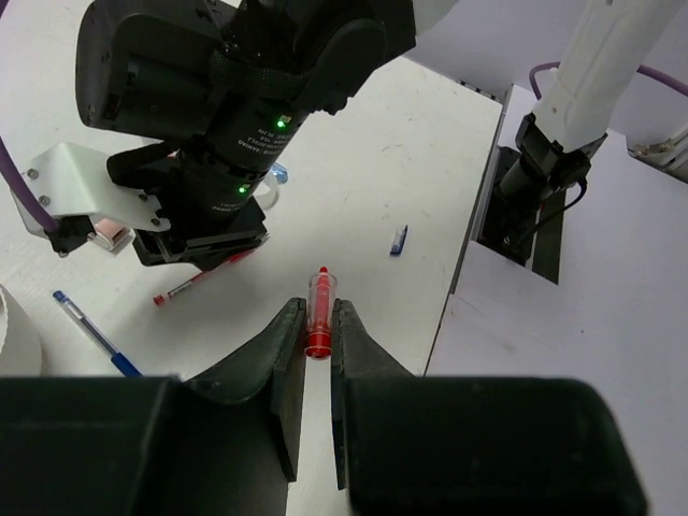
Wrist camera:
**I'm checking: the spot at x=103, y=118 further than 100 mm from the camera?
A) Yes
B) No**
A

**Guess how far the spot at x=554, y=235 is from the lens.
A) 357 mm
B) 1516 mm
C) 936 mm
D) 578 mm**
D

**How big is the depth gap between the spot at x=529, y=184 and the spot at x=105, y=167?
A) 451 mm
B) 274 mm**
B

**Could you figure out which of the spot at x=643, y=368 and the spot at x=48, y=325 is farther away?
A) the spot at x=48, y=325
B) the spot at x=643, y=368**
B

**Estimate the distance between the camera and the spot at x=249, y=240.
A) 1385 mm
B) 2830 mm
C) 678 mm
D) 332 mm**
D

**Next, the distance between the spot at x=529, y=184 and the spot at x=643, y=368.
A) 156 mm
B) 697 mm
C) 257 mm
D) 424 mm**
C

**How far apart, point to point, are the spot at x=554, y=235 and the spot at x=48, y=325?
A) 357 mm
B) 599 mm**
B

